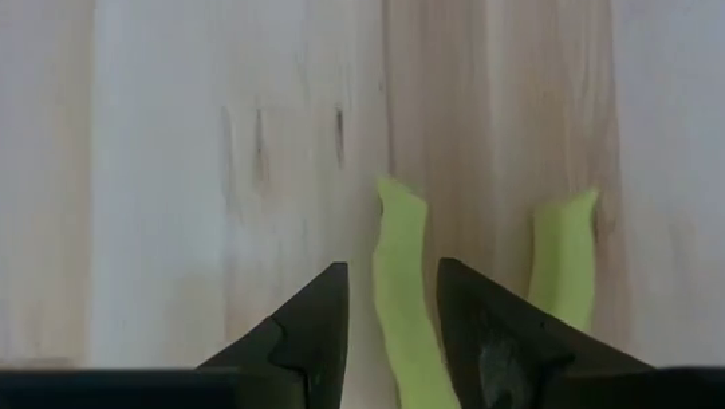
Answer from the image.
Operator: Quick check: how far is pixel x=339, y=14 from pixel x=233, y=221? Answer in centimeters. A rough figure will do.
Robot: Roughly 8 centimeters.
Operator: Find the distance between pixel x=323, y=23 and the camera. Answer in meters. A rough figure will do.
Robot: That's 0.15 meters.
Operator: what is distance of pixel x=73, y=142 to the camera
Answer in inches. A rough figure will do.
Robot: Around 6 inches.
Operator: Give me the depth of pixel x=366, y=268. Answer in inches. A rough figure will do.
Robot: It's 6 inches away.
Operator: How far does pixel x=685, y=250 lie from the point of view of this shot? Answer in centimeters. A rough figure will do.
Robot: Looks like 14 centimeters.
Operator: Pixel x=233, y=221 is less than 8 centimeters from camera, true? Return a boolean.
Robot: False
